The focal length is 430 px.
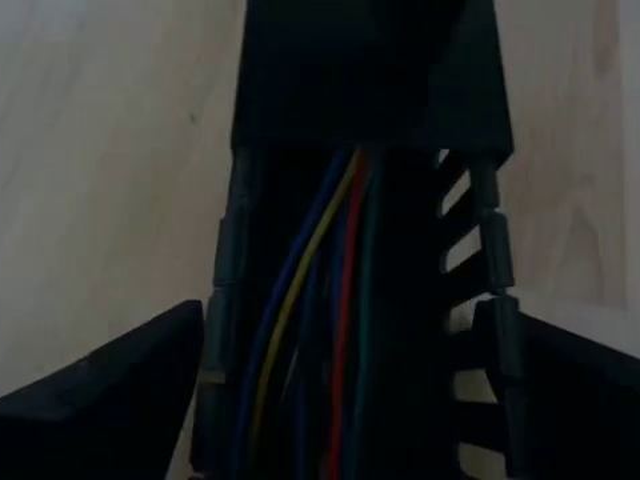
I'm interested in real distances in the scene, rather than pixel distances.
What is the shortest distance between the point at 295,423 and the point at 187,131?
0.284ft

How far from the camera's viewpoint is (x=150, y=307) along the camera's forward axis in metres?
0.109

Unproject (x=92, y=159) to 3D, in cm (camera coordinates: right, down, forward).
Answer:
(-6.6, -2.3, 12.2)

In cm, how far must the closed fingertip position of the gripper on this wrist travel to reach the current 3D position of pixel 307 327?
1.6

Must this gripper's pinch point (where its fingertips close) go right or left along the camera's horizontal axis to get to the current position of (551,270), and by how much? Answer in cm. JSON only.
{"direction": "right", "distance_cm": 5.6}

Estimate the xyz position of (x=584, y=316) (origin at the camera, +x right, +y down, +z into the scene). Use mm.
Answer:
(69, 20, 114)

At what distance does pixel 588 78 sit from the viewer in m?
0.142

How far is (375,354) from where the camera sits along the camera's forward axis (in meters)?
0.099

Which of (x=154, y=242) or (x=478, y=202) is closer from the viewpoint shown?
(x=478, y=202)

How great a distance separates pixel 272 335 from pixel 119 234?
5.4cm

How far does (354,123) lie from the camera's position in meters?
0.090

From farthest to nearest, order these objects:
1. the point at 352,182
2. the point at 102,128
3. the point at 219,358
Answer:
the point at 102,128 > the point at 352,182 > the point at 219,358

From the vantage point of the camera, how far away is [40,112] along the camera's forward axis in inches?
4.97

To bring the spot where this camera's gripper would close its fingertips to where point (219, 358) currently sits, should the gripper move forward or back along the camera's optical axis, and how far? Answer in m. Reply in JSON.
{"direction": "back", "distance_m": 0.029}

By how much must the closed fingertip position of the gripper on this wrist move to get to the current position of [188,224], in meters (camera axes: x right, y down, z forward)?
(-0.042, -0.024, 0.007)

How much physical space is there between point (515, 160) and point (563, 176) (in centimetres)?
1.4

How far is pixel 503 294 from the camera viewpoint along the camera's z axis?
9.0 cm

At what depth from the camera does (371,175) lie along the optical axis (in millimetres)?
101

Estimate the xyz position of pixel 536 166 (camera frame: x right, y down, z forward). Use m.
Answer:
(0.064, -0.022, 0.129)

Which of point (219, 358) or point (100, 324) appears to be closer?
point (219, 358)

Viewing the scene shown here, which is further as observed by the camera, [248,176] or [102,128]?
[102,128]

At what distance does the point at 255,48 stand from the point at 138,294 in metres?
0.067

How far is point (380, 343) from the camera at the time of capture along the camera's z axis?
0.328ft

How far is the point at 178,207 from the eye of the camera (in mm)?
118

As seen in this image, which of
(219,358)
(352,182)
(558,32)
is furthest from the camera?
(558,32)

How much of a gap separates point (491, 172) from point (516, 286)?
3.9 cm

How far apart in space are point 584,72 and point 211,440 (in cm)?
15.4
